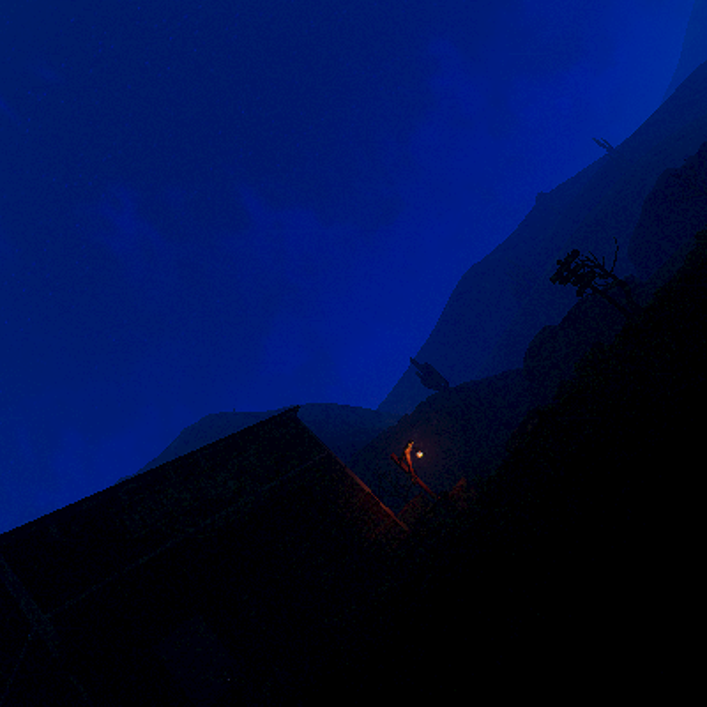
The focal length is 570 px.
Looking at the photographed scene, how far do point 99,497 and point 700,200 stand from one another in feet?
141

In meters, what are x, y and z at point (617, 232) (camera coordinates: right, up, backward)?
(30.17, 13.73, -60.64)

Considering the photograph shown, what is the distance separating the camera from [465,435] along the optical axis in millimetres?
36421

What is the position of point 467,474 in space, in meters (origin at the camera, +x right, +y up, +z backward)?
(5.98, -6.35, -29.54)

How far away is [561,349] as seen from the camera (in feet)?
107

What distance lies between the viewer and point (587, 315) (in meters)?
32.3

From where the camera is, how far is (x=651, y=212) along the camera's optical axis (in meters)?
42.7

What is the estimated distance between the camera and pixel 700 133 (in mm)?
59323

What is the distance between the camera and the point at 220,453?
19.1 m

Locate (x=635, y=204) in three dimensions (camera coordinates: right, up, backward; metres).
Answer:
(32.17, 16.96, -60.11)

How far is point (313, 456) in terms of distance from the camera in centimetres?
2078

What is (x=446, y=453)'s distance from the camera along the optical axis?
36.2m

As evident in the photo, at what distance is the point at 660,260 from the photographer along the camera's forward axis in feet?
144
